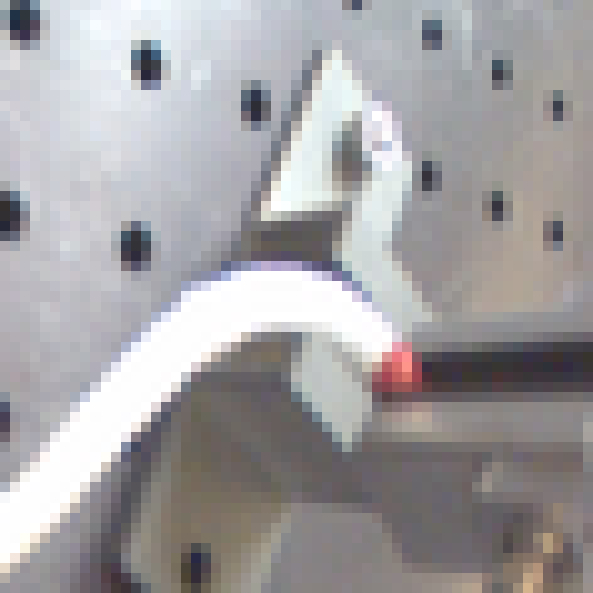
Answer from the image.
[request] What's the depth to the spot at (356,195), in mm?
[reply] 210
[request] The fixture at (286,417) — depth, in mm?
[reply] 172
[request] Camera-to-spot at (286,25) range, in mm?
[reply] 204
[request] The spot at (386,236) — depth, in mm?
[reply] 215
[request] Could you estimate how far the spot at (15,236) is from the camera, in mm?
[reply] 166
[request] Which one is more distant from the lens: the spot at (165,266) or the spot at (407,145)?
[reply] spot at (407,145)
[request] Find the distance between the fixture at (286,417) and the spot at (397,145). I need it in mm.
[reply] 59
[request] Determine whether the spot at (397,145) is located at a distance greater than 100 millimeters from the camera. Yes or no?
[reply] Yes.
